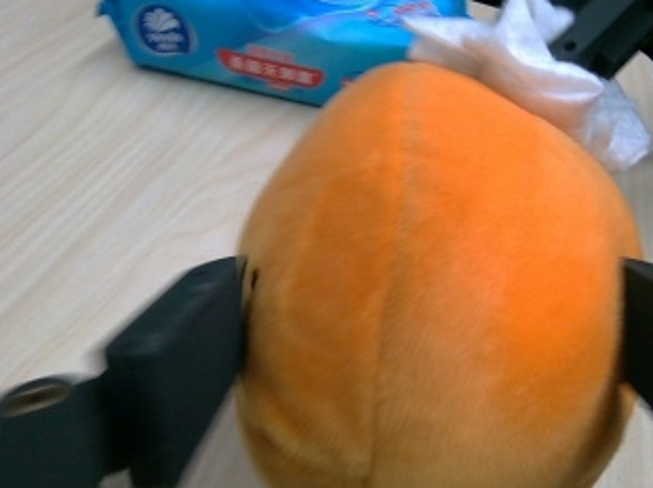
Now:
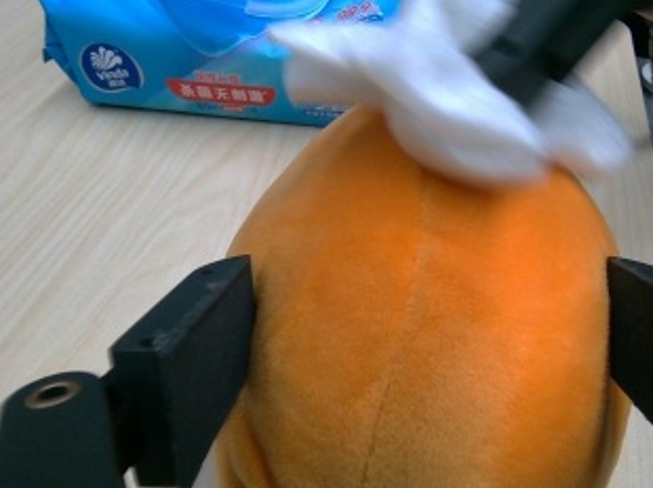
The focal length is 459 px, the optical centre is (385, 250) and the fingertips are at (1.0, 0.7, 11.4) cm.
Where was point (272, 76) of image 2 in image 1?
[325, 59]
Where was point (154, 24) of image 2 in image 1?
out of view
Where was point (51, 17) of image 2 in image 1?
out of view
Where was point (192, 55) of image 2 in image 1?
[249, 28]
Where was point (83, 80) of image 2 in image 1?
[133, 40]
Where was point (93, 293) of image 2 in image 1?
[128, 246]
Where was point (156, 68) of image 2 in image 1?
[210, 36]
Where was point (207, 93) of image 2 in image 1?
[256, 68]
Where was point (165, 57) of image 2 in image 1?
[221, 27]
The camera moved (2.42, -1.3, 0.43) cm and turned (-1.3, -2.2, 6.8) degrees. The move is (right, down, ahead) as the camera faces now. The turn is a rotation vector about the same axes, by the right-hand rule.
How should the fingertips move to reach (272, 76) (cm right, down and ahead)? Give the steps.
In image 1: (325, 59)
Lens distortion: small
With the camera's turn undone = (325, 59) rotated by (1.3, 2.2, -6.8) degrees = (319, 55)
Shift in x = 319 - 272 = 47 px
Pixels from centre = 319 - 385 = -66 px
Depth = (focal length * move right - pixels from centre * move ahead) / shift = (459 * 2.42 - (-66) * 0.43) / 47 = (1110.78 - (-28.38)) / 47 = 1139.16 / 47 = 24.2 cm
Right of the camera = (x - centre x) * depth / focal length = (272 - 385) * 24.2 / 459 = -6.0 cm
Down from the camera = (y - centre y) * depth / focal length = (76 - 250) * 24.2 / 459 = -9.2 cm
From the fingertips = (right, down, depth) - fingertips = (-6.0, -9.2, 24.2) - (1.0, 0.7, 11.4) = (-7.0, -9.9, 12.8) cm
If I closed now, would that point be between the fingertips? no
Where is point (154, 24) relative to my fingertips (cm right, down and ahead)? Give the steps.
In image 1: out of view, so can't triangulate
Estimated depth ~ 23.4 cm
Right of the camera ~ -11.9 cm
Down from the camera ~ -11.7 cm
From the fingertips = (right, down, depth) - fingertips = (-11.9, -11.7, 23.4) - (1.0, 0.7, 11.4) = (-12.9, -12.4, 12.0) cm
If I closed now, would that point be between the fingertips? no
